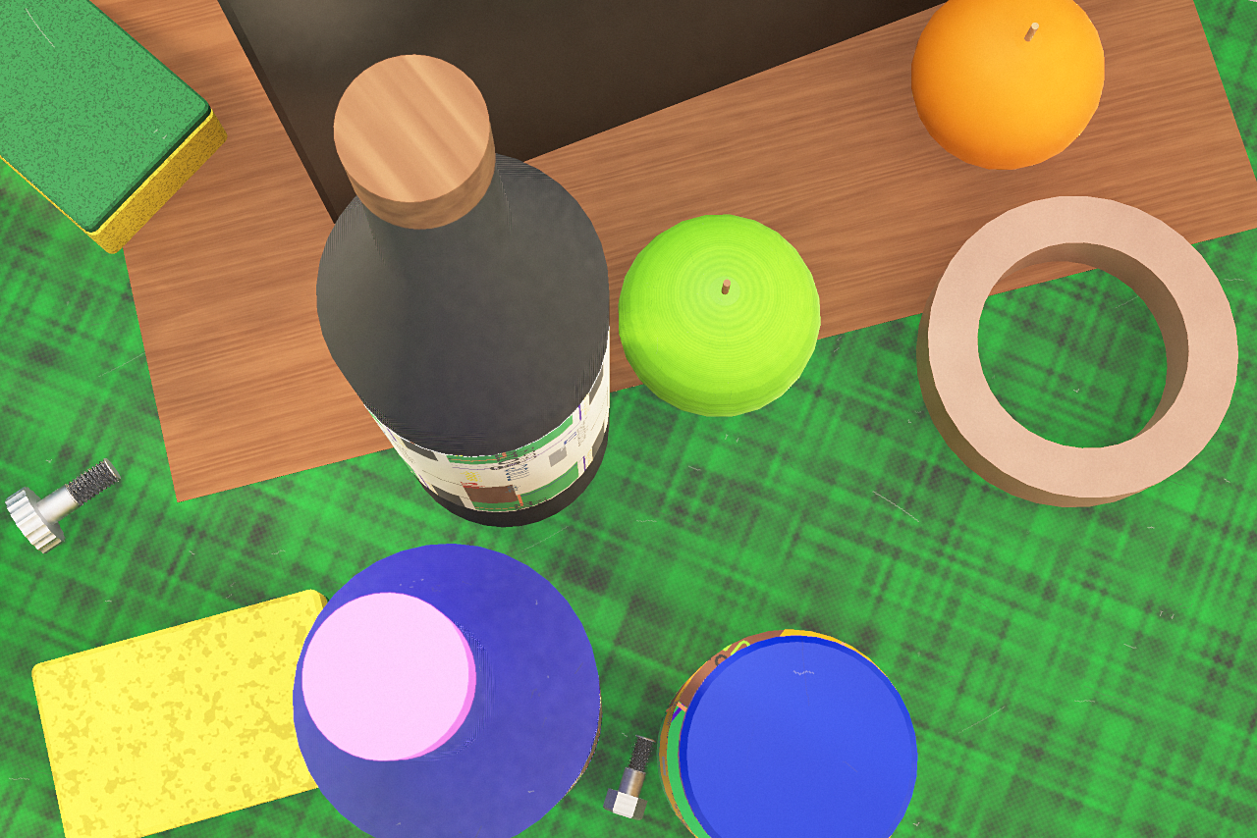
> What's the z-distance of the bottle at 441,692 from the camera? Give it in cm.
30.3 centimeters
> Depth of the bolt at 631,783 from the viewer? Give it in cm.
58.4 centimeters
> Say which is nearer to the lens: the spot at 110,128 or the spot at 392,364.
the spot at 392,364
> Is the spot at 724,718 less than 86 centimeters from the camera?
yes
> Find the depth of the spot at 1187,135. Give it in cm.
64.3 centimeters
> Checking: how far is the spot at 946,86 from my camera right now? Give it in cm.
59.3 centimeters
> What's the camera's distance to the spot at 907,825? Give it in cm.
59.3 centimeters
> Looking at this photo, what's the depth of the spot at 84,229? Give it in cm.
59.8 centimeters
